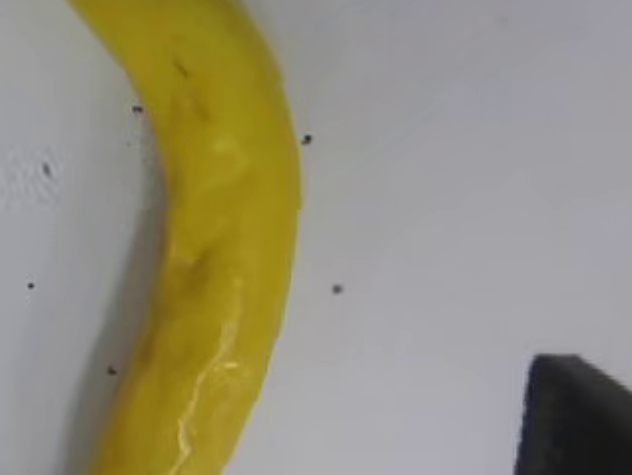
Q: Please report how much more distance separates the camera from pixel (x=527, y=108) than from pixel (x=216, y=224). (Unit: cm)
A: 4.5 cm
Q: Quick check: how far is pixel (x=40, y=286) from pixel (x=355, y=434)? (Unit: cm)
A: 9.9 cm
Q: Depth of pixel (x=40, y=434) from the viewer? (Unit: cm)
A: 28.4 cm
Q: distance from pixel (x=216, y=224) to pixel (x=527, y=108)? (Unit: cm)
A: 10.0 cm
Q: Compute the norm of the vector from pixel (x=445, y=254) to pixel (x=471, y=114). (Unit: cm)
A: 4.0 cm
Q: Can you tell how far pixel (x=355, y=434) is from the camera? (Unit: cm)
A: 30.2 cm
